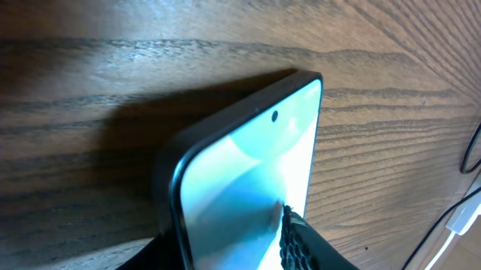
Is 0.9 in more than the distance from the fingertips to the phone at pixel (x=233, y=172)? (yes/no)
no

